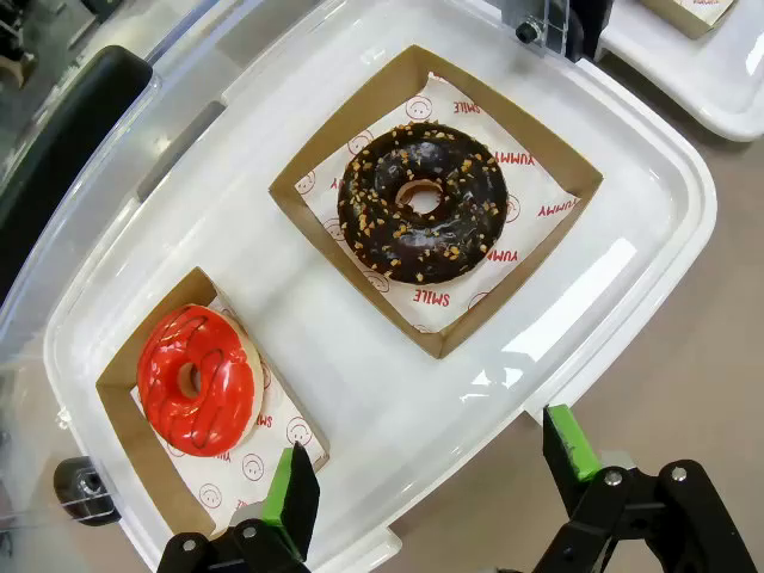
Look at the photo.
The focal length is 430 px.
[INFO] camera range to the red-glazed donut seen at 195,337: 24.0 centimetres
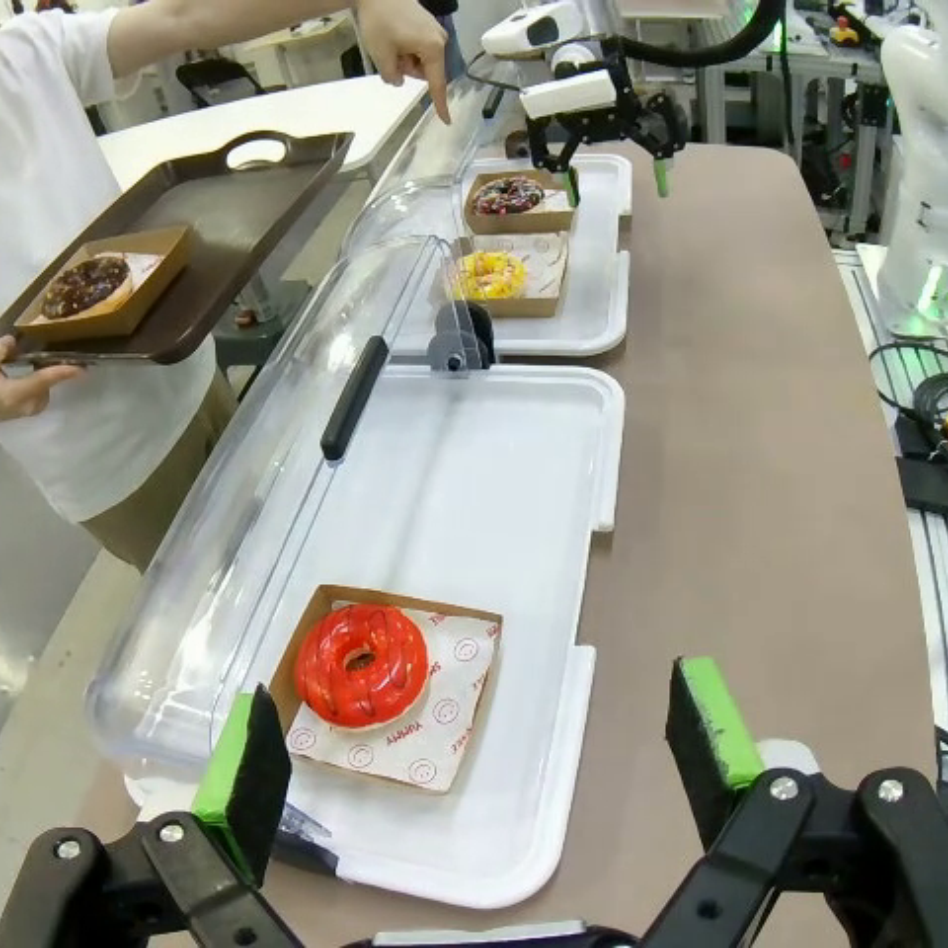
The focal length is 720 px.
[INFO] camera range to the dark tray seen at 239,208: 68.1 centimetres
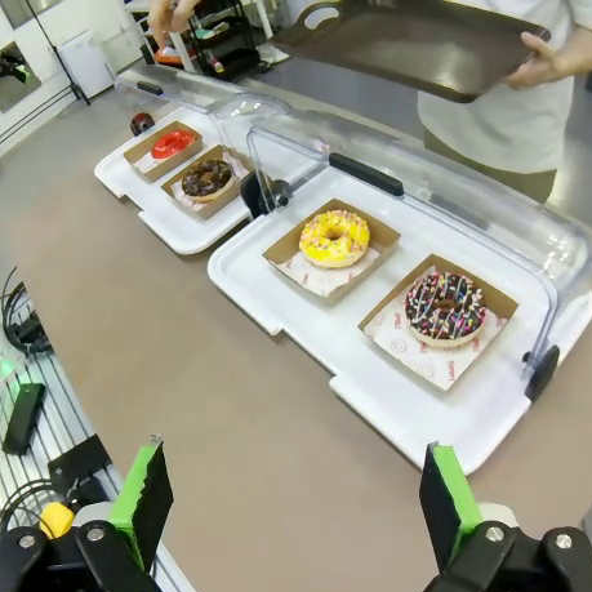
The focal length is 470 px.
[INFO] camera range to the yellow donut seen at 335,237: 63.2 centimetres
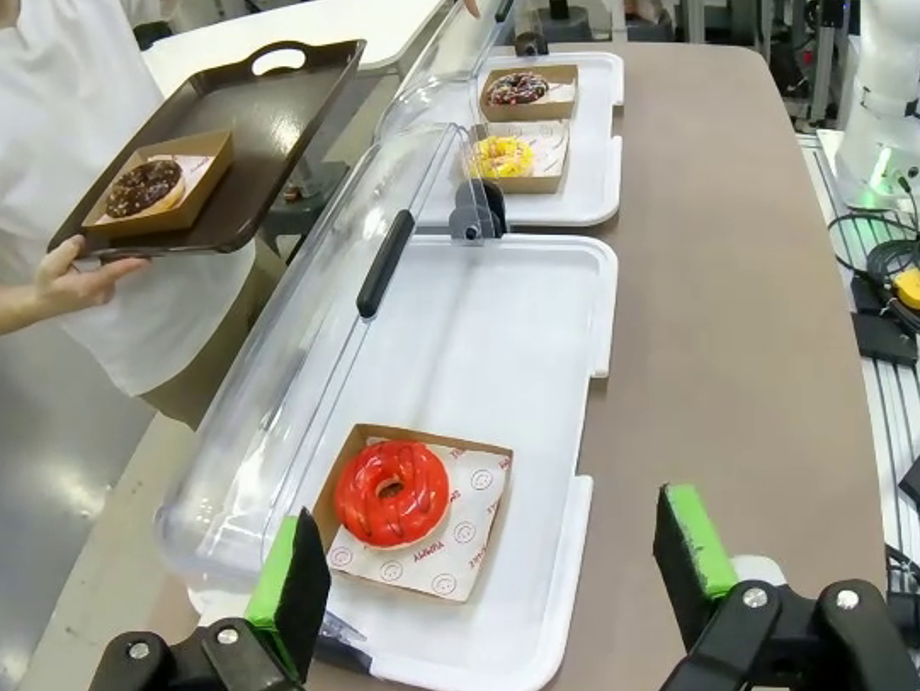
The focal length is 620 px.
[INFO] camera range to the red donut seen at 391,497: 47.0 centimetres
